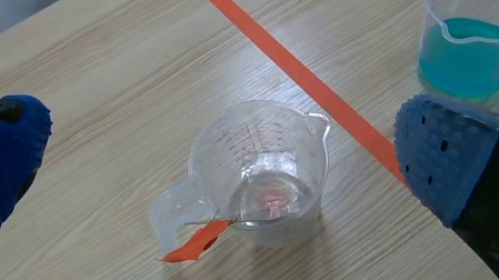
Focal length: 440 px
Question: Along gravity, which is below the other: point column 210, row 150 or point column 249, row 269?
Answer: point column 249, row 269

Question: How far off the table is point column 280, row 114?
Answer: 8.2 centimeters

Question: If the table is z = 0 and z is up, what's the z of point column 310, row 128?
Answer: 8.2 centimeters

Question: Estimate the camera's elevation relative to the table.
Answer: 34.7 centimeters

